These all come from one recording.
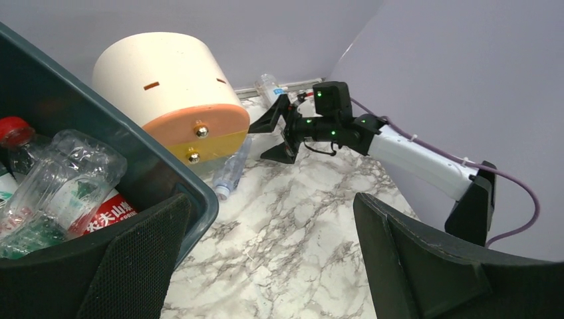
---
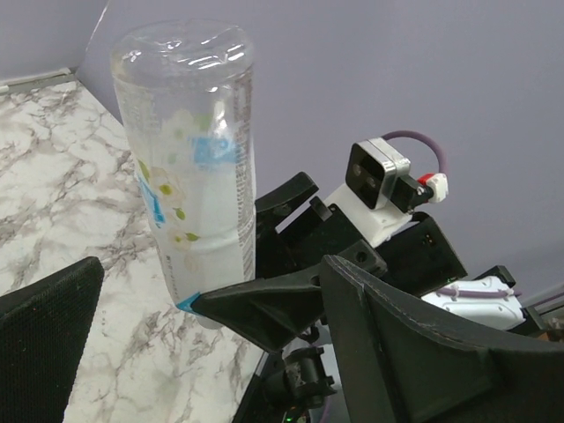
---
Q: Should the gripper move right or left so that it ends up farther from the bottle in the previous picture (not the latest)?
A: right
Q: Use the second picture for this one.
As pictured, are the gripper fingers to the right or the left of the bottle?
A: right
